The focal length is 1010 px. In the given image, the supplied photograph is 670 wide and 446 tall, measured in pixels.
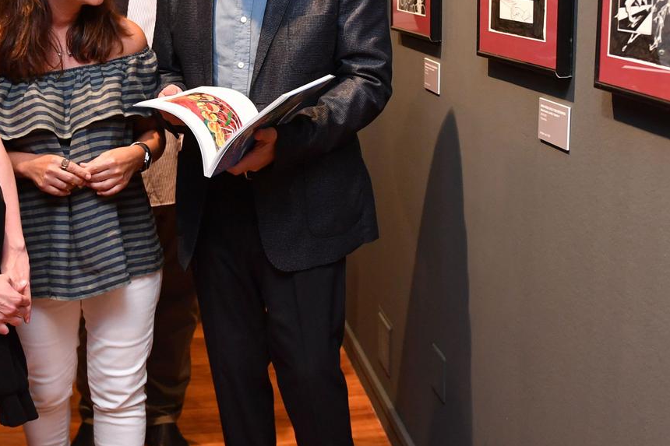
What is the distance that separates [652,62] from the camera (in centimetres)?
149

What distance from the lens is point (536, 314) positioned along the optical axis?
2087 mm

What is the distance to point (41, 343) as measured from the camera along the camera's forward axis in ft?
7.95

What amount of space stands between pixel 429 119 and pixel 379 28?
0.58m

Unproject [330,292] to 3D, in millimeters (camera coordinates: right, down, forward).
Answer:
(-13, 166, 2438)

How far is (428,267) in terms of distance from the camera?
289cm

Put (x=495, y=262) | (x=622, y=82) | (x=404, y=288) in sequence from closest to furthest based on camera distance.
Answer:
(x=622, y=82)
(x=495, y=262)
(x=404, y=288)

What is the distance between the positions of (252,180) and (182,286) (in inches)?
34.8

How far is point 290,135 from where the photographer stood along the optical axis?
7.15ft

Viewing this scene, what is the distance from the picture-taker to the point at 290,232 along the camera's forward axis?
2342mm

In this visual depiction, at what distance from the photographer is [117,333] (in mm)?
2465

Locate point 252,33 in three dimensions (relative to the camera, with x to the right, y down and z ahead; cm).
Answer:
(-19, -44, 234)

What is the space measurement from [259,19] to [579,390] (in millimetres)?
1096

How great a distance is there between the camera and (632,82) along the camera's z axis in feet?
5.11

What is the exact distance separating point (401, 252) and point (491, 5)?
46.8 inches

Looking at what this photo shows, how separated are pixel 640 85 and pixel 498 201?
0.76 metres

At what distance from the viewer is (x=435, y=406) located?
112 inches

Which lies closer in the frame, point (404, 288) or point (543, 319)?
point (543, 319)

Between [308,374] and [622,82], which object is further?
[308,374]

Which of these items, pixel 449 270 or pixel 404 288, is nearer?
pixel 449 270

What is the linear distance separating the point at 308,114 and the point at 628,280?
80cm

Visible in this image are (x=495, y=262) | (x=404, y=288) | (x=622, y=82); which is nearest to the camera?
(x=622, y=82)

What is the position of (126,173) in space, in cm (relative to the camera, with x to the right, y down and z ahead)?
(-48, -12, 232)
